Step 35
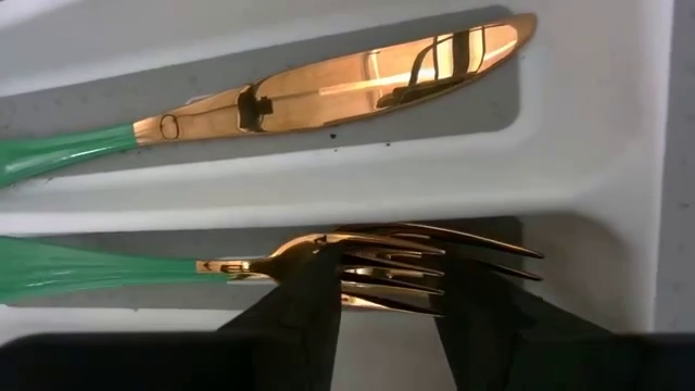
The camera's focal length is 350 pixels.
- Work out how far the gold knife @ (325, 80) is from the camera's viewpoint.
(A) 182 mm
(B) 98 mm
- (B) 98 mm
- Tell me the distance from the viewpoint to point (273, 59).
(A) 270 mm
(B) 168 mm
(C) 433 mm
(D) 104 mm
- (D) 104 mm
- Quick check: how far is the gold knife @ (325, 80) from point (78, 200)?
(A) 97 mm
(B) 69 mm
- (A) 97 mm
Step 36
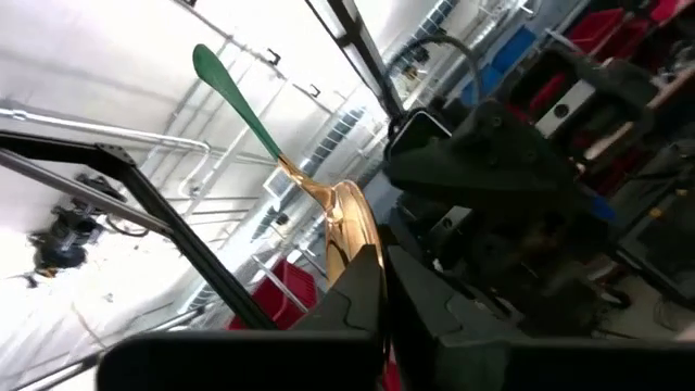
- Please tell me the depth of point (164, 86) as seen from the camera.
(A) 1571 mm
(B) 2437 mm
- (B) 2437 mm
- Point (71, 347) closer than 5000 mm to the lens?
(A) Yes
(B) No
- (A) Yes
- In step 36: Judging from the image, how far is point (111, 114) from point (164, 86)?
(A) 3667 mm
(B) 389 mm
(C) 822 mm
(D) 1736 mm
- (B) 389 mm
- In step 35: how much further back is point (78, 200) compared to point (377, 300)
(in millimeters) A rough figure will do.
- 21 mm.
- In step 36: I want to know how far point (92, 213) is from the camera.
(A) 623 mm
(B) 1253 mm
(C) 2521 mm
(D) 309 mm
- (C) 2521 mm
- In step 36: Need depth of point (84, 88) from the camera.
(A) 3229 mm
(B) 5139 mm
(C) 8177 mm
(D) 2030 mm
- (D) 2030 mm
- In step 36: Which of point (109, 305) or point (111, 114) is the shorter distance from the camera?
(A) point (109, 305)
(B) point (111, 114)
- (B) point (111, 114)
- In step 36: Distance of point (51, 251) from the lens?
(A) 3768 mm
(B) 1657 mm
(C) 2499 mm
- (C) 2499 mm
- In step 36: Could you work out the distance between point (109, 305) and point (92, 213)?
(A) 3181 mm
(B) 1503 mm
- (B) 1503 mm
